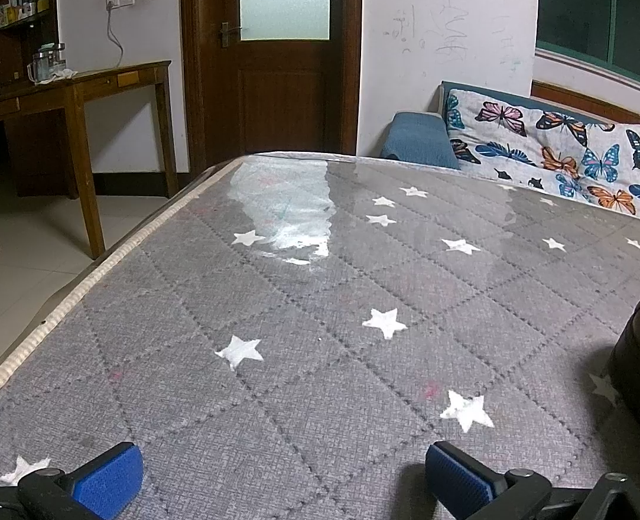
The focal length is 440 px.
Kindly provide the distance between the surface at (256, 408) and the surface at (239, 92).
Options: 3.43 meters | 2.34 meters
2.34 meters
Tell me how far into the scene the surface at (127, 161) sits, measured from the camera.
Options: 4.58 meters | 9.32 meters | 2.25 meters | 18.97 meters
2.25 meters
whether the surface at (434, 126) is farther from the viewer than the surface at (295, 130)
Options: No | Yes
No
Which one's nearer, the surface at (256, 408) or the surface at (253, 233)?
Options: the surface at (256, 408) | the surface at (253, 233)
the surface at (256, 408)
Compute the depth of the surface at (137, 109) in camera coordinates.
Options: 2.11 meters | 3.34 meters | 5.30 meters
2.11 meters
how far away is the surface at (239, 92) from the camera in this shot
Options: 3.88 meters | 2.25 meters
2.25 meters
